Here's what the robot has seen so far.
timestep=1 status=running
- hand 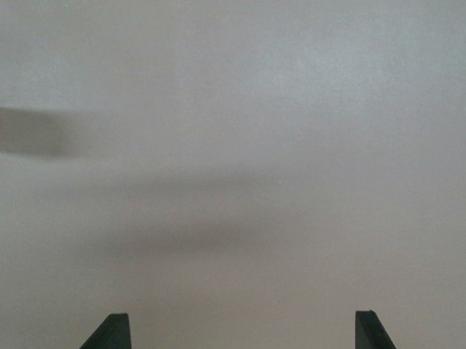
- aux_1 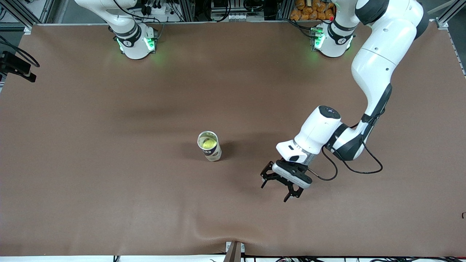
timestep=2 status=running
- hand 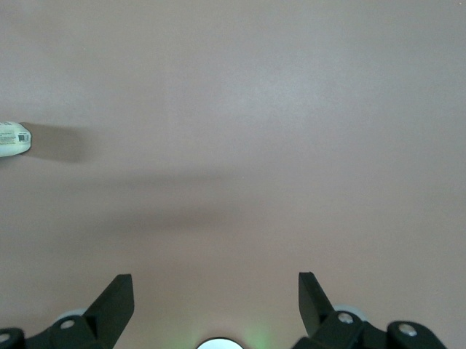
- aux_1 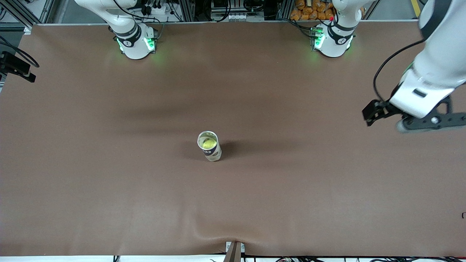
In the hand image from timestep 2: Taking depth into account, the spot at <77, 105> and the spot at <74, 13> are 189 millimetres apart.
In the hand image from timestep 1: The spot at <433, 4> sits 572 millimetres from the camera.
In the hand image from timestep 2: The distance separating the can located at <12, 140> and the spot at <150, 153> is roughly 278 millimetres.
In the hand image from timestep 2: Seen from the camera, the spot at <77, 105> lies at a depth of 623 millimetres.
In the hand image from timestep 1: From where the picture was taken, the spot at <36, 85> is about 659 millimetres away.
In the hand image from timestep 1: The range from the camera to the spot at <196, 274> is 686 millimetres.
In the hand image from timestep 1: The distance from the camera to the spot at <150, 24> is 623 millimetres.
